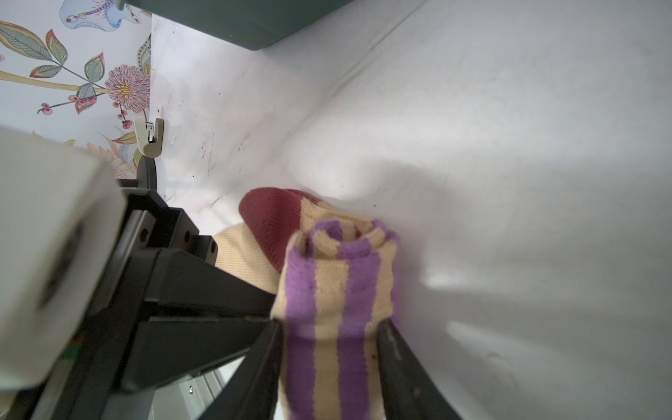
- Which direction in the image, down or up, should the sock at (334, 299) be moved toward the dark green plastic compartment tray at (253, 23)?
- Up
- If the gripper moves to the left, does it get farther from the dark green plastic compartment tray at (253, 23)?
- No
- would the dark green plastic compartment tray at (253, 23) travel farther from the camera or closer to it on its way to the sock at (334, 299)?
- Closer
